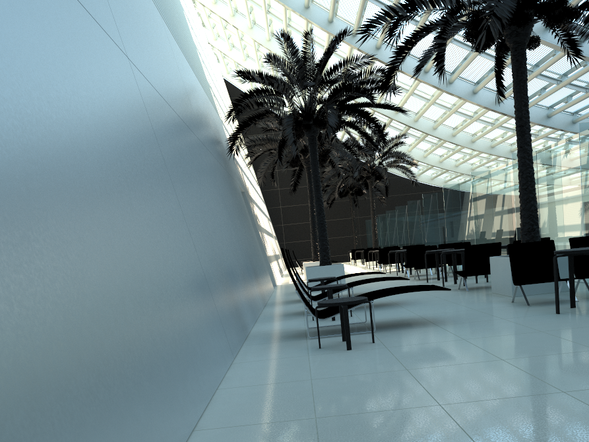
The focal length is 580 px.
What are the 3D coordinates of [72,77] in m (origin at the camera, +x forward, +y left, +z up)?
(3.92, 1.41, 0.90)

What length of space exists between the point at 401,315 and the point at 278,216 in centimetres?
3203

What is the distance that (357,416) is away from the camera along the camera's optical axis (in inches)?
139

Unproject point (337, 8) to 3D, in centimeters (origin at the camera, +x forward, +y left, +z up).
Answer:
(2144, -151, 726)

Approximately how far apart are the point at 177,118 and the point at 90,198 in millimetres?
5421

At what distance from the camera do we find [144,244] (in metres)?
4.12

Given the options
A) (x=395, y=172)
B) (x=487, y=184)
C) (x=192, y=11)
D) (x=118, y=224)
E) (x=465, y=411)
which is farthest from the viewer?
(x=395, y=172)

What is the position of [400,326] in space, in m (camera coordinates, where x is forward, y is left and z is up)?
(7.23, -1.35, -1.34)

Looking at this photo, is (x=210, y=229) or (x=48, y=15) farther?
(x=210, y=229)

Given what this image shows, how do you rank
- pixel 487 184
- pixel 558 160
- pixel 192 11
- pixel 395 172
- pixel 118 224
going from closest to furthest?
pixel 118 224 < pixel 558 160 < pixel 487 184 < pixel 192 11 < pixel 395 172

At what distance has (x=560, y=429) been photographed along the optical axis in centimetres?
291

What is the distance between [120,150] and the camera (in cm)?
446

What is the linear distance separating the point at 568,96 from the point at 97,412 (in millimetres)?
21090

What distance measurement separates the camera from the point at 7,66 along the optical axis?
2.88 m

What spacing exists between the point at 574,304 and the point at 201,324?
198 inches

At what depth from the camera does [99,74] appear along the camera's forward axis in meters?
4.69

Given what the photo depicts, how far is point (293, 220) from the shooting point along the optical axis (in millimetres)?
40250

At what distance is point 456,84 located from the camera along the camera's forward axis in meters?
21.7

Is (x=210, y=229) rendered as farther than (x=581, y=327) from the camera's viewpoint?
Yes

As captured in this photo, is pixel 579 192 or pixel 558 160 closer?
pixel 579 192

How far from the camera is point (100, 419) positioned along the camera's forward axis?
2.34 metres

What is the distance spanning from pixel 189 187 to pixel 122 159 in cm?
290

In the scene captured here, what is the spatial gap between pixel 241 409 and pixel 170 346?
71cm
